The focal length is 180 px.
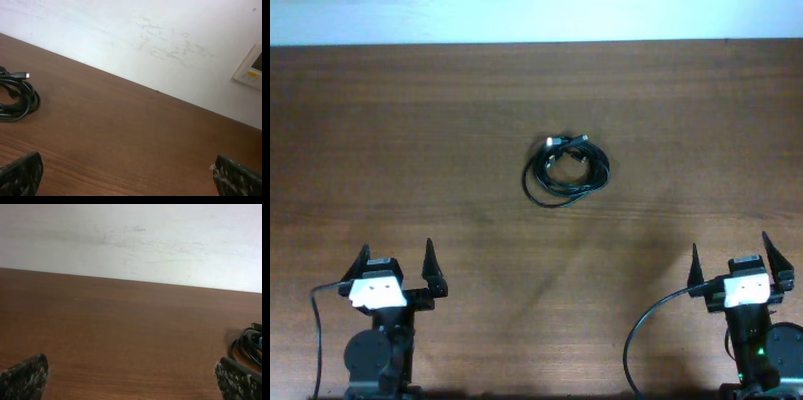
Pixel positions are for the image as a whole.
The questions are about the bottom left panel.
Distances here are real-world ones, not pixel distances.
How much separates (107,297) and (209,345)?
0.30 m

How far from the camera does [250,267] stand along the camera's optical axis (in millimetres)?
566

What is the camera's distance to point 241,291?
596 millimetres

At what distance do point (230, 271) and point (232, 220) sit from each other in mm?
159

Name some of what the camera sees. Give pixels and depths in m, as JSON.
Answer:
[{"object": "white wall", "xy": [147, 241], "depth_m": 0.568}]

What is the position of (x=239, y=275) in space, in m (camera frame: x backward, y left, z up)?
(-0.582, -0.367, 0.091)

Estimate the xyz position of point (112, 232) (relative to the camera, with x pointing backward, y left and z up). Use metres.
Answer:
(-0.567, 0.058, 0.222)

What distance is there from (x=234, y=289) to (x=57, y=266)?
0.63m

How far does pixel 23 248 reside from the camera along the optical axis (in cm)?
63.2

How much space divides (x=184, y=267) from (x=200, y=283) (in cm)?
8.3

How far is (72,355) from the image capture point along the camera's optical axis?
0.32 metres

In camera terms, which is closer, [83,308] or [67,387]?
[67,387]

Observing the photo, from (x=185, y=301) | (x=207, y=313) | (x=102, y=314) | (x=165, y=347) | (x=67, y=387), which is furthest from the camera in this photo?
(x=185, y=301)

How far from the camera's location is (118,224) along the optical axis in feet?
1.81

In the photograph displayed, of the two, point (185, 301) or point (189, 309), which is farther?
point (185, 301)

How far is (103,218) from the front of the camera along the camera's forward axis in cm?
55.0

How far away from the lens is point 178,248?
1.857 ft

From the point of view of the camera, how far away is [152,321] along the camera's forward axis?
1.392 feet
